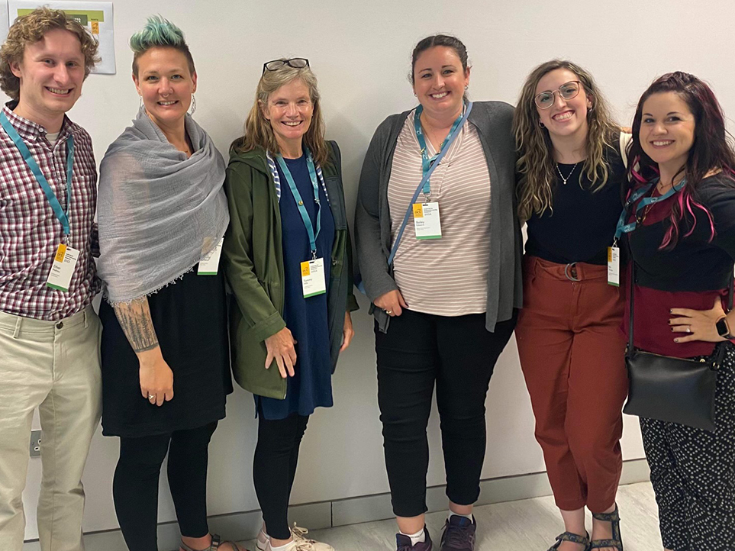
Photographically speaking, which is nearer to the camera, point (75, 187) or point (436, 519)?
point (75, 187)

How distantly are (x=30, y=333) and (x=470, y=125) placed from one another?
4.73 feet

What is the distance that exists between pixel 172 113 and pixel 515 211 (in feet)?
3.59

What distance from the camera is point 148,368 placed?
1748mm

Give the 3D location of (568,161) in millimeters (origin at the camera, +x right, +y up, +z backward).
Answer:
(628, 357, -1946)

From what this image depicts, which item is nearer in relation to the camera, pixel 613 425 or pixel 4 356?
pixel 4 356

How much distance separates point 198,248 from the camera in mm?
1779

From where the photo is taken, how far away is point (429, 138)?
2046 millimetres

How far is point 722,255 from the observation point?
170cm

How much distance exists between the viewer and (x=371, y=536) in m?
2.44

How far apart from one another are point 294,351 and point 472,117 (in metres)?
0.95

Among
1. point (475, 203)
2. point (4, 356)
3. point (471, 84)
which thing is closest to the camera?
point (4, 356)

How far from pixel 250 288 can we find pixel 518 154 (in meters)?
0.96

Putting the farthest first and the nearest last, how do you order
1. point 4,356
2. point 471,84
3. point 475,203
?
point 471,84 → point 475,203 → point 4,356

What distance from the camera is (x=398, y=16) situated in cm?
224

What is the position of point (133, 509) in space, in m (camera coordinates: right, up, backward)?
(-0.72, -0.72, -1.90)

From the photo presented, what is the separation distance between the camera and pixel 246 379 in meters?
1.95

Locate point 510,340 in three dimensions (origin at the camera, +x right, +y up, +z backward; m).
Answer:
(0.59, -0.27, -2.58)

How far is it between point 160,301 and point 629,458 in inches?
86.3

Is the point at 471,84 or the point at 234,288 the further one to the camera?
the point at 471,84

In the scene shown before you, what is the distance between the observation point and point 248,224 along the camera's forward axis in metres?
1.88

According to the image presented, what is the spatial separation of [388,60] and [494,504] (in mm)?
1876

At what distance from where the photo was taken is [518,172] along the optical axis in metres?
2.02
